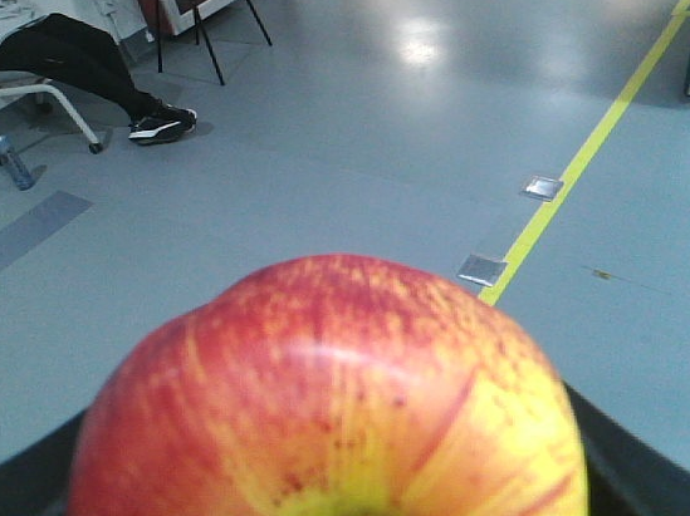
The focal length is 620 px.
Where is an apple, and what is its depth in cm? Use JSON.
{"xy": [326, 392], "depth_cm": 7.7}
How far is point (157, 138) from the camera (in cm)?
275.0
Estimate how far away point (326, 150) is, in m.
2.527
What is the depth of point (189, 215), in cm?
234.6
